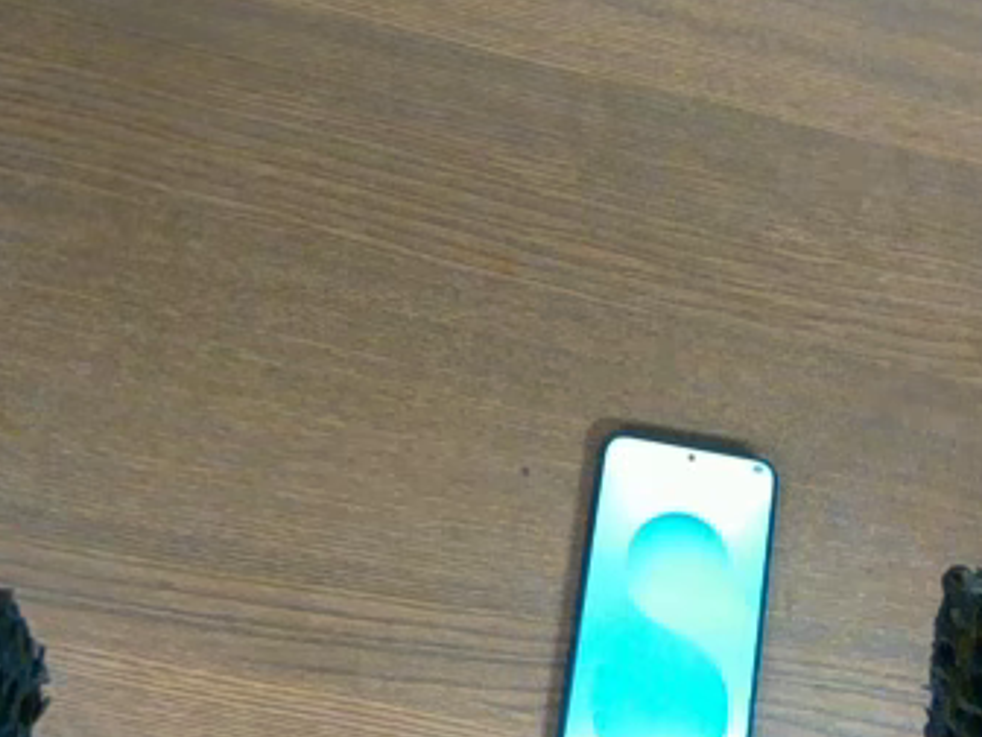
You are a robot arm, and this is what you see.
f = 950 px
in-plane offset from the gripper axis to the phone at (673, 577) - 2.9 inches right, then 7.7 inches down
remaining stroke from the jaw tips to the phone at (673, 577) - 8.8 inches
